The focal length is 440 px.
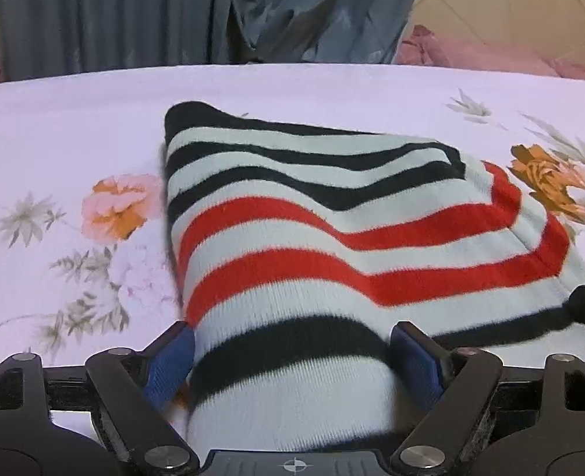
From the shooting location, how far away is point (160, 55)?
4.309 feet

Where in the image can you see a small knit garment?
(342,231)

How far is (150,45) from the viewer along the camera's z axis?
128.2 cm

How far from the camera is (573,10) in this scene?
4.922 feet

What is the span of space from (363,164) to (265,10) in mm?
1215

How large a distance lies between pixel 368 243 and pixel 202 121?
0.13 m

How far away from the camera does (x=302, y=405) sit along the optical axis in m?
0.12

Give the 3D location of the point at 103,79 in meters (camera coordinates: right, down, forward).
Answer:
(-0.188, -0.156, 0.385)

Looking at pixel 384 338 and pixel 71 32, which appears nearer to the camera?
pixel 384 338

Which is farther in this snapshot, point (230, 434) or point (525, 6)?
point (525, 6)

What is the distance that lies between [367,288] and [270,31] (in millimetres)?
1278

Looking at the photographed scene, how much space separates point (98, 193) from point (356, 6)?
4.227 ft

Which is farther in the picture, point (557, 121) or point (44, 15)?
point (44, 15)

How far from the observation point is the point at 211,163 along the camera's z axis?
0.718 feet

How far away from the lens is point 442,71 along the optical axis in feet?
1.59

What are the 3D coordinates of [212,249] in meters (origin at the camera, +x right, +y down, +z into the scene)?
(-0.032, 0.004, 0.172)

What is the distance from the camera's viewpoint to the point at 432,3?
1415 mm

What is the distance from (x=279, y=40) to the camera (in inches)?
49.32
